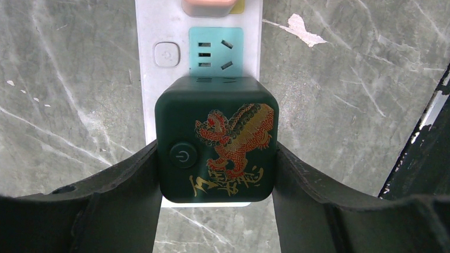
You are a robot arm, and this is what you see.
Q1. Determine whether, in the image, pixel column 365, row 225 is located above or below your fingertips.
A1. Pixel column 365, row 225 appears below the fingertips in the image.

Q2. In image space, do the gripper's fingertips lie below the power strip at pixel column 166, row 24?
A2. Yes.

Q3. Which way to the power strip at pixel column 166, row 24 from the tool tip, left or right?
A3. Left, as far as I can tell.

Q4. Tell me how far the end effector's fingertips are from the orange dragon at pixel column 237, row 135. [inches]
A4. roughly 1.5 inches

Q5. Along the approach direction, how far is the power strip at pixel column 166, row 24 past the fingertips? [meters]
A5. 0.058 meters or so.

